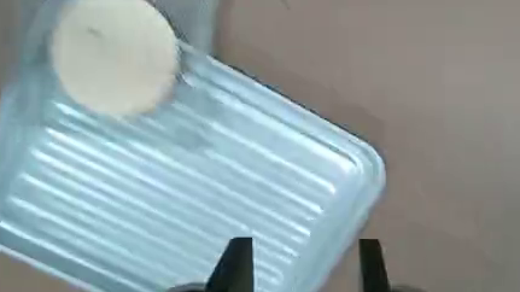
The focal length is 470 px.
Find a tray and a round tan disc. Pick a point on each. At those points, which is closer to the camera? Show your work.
Tray: pixel (121, 209), depth ≈ 34.6 cm
Round tan disc: pixel (114, 44), depth ≈ 31.1 cm
Compare the depths: 31.1 < 34.6
Closer to the camera: round tan disc
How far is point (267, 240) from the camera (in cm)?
35.7
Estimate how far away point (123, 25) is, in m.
0.309
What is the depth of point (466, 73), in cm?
34.2
